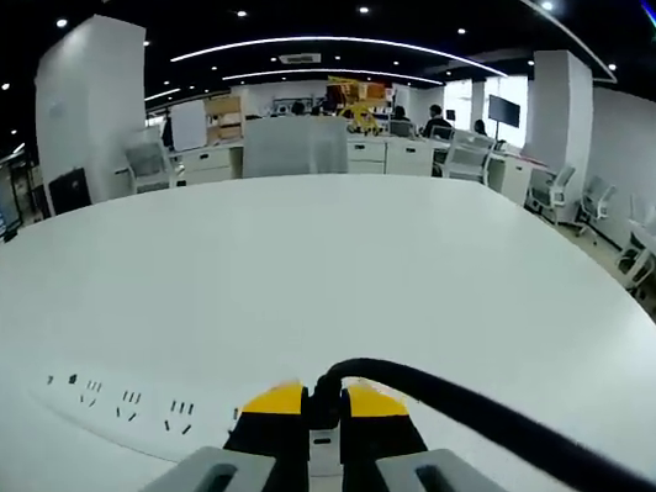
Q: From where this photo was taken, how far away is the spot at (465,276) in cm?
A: 25.9cm
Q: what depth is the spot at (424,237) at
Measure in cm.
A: 34.6cm
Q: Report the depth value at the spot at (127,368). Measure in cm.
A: 14.0cm
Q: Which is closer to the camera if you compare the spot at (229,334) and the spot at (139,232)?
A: the spot at (229,334)
